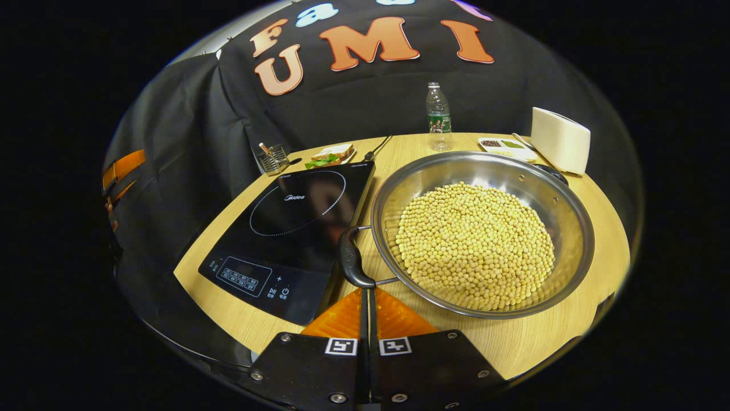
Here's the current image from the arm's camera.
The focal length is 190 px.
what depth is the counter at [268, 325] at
around 16.4 centimetres
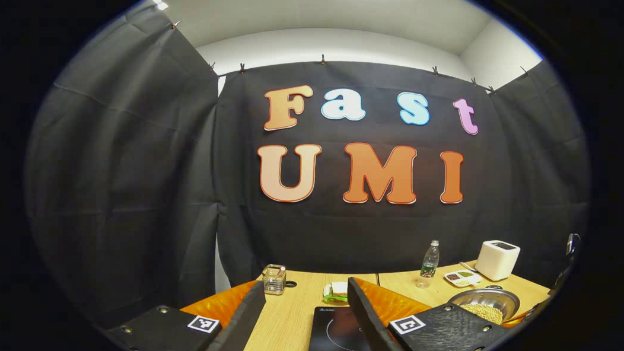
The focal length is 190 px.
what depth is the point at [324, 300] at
around 52.8 centimetres
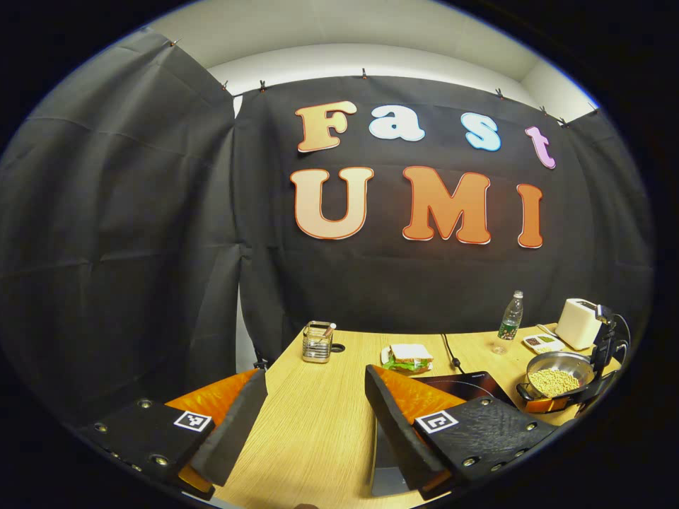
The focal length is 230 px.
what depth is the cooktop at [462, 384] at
around 33.1 centimetres
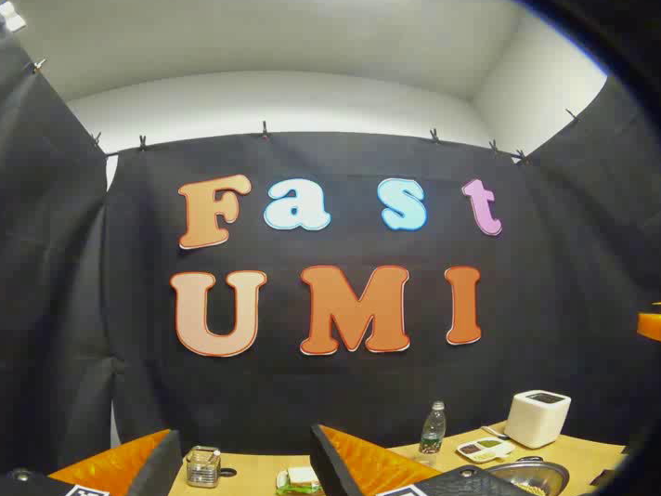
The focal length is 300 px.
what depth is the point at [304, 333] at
around 95.7 centimetres
